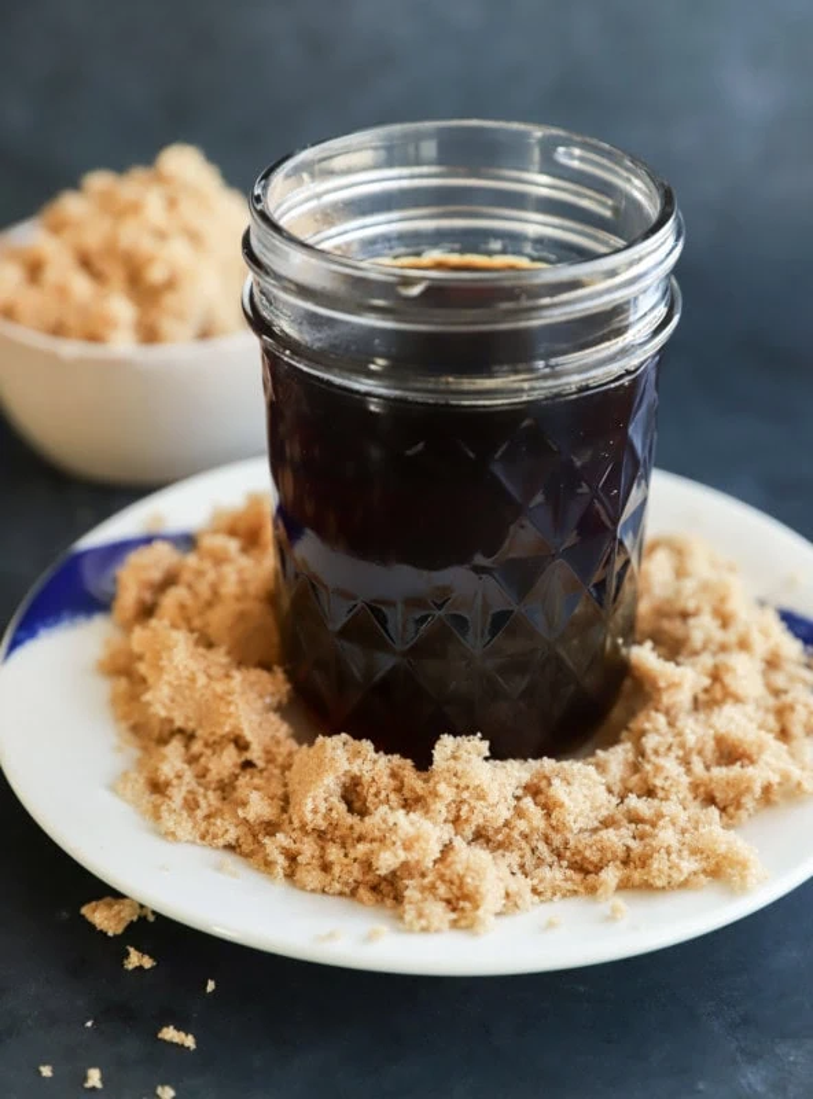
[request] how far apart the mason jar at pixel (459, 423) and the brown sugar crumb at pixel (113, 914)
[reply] It comes to 10 centimetres.
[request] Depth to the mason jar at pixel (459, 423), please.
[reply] 35 centimetres or so.
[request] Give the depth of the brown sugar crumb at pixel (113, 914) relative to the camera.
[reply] 38 centimetres or so.
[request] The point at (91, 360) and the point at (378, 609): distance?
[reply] It's about 14 centimetres.
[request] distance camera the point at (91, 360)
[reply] 48 centimetres or so.
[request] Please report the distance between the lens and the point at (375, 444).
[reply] That's 35 centimetres.
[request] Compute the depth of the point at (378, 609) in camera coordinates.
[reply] About 37 centimetres from the camera.
